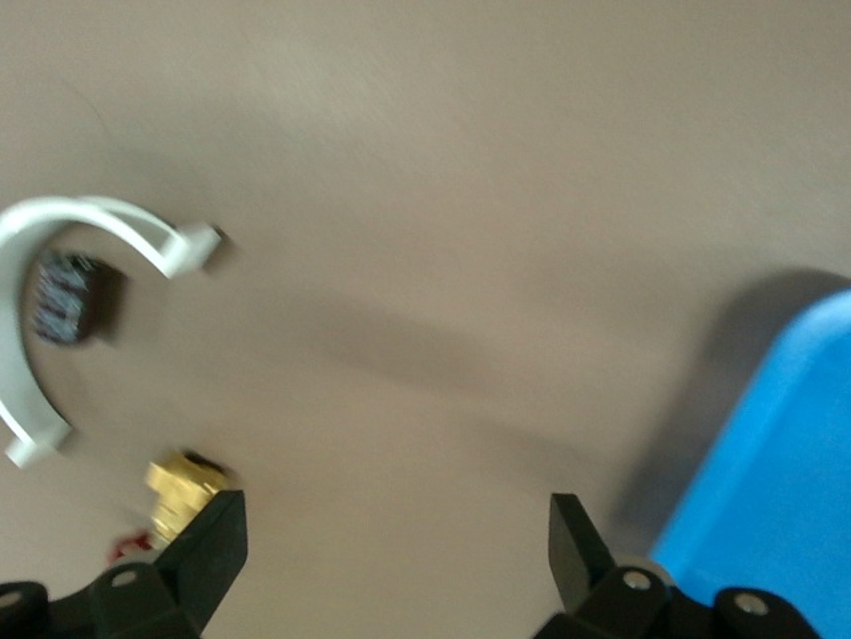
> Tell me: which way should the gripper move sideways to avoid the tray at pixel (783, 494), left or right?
left
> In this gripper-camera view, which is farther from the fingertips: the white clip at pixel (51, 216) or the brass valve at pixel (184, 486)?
the white clip
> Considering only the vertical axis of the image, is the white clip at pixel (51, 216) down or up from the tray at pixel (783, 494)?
up
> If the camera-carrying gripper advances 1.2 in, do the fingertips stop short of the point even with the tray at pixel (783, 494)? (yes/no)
yes
